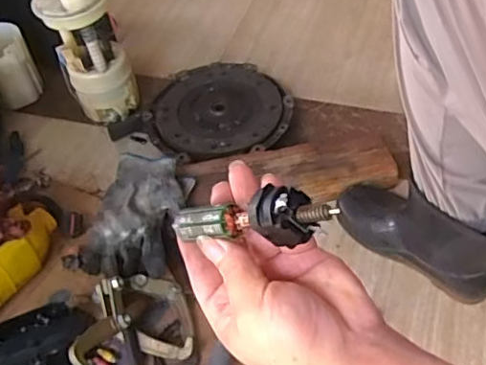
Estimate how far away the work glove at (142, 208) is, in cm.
82.5
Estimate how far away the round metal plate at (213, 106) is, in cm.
101.6
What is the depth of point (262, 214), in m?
0.320
